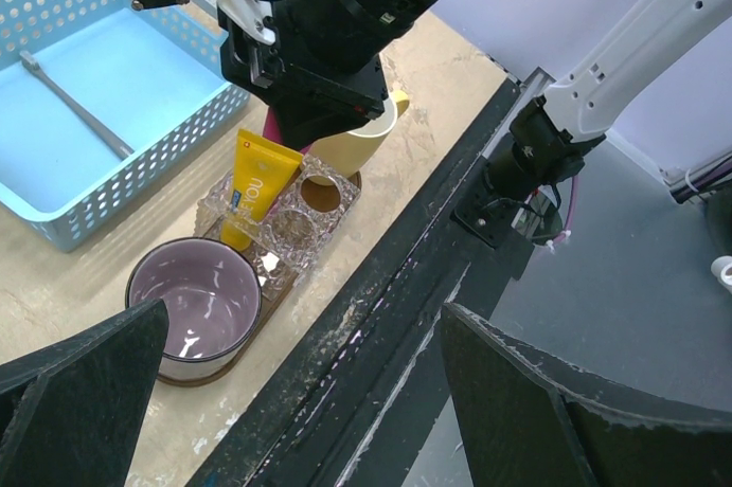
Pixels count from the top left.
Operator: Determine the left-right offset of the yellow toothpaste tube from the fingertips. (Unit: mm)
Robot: 32 mm left
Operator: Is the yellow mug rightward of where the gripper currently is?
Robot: yes
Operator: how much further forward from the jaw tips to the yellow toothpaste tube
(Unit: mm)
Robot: about 166 mm
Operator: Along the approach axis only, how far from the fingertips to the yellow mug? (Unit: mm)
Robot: about 257 mm
